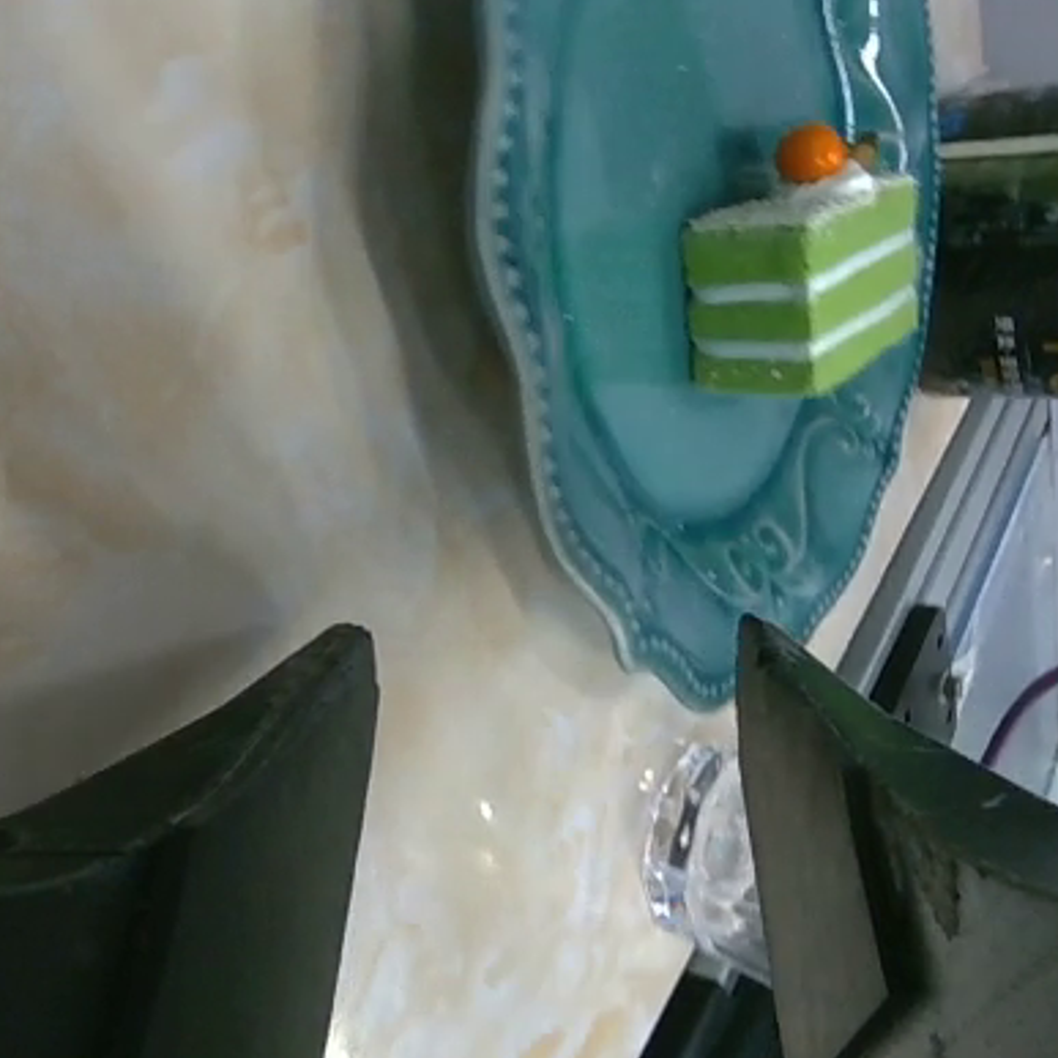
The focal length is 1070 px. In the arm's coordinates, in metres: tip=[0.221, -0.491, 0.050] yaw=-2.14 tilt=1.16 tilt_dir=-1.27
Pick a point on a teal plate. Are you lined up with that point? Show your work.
Teal plate: at (684, 4)
Going straight down, the gripper lands at: (381, 622)
Error right in the picture ~ 0.070 m
Error up in the picture ~ 0.111 m
Picture right, in the arm's axes = (cos(yaw), sin(yaw)) = (cos(-2.14), sin(-2.14)) = (-0.539, -0.842)
Picture up, in the arm's axes = (-sin(yaw), cos(yaw)) = (0.842, -0.539)
Move = error right * picture right + error up * picture up = 0.070 * (-0.539, -0.842) + 0.111 * (0.842, -0.539) = (0.056, -0.119) m
Goal = tip + move = (0.221, -0.491) + (0.056, -0.119) = (0.277, -0.610) m
Length of the move = sqrt(0.056**2 + (-0.119)**2) = 0.132 m
Lined up (within 0.02 m)? 0.132 >= 0.02, so no
